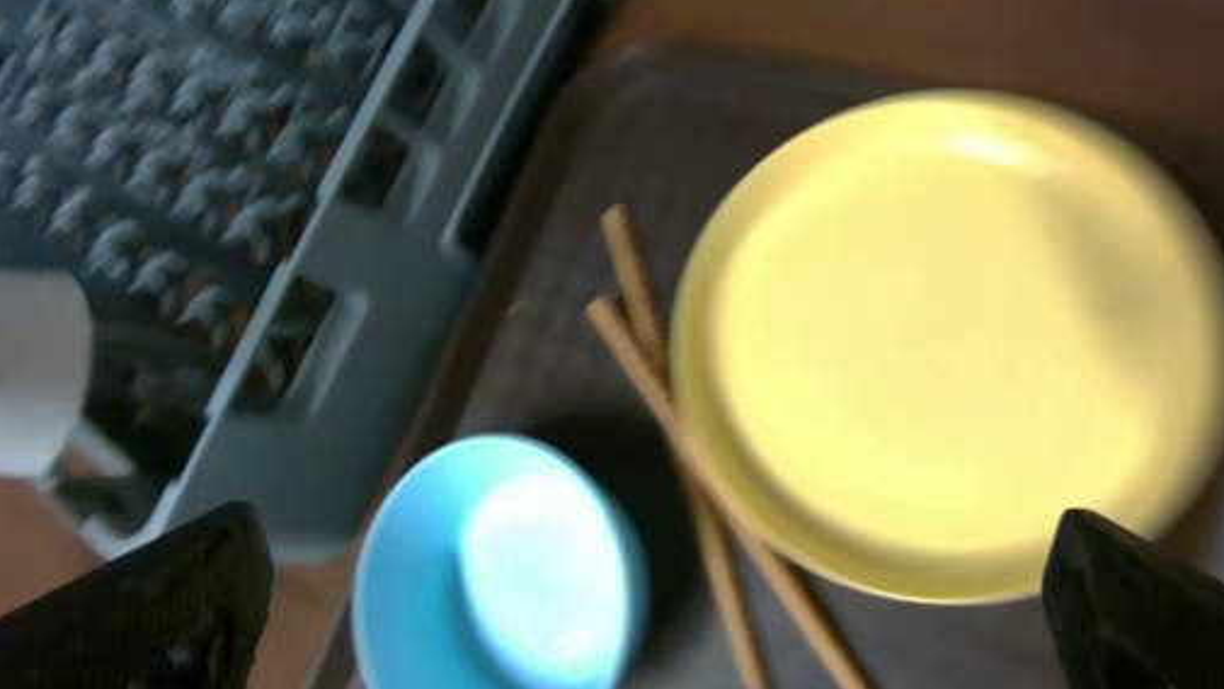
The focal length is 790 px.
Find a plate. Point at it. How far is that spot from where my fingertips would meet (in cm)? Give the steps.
Where the fingertips would meet: pixel (645, 576), depth ≈ 9.5 cm
Plate: pixel (953, 323), depth ≈ 29.8 cm
Ahead = object depth - fingertip depth = 29.8 - 9.5 = 20.3 cm
Right of the fingertips ≈ 11.6 cm
Down from the fingertips ≈ -2.1 cm
Distance = sqrt(ahead^2 + right^2 + down^2) = sqrt(20.3^2 + 11.6^2 + (-2.1)^2) = 23.5 cm
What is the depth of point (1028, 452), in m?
0.277
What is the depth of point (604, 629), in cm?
31.9
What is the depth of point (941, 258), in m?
0.306
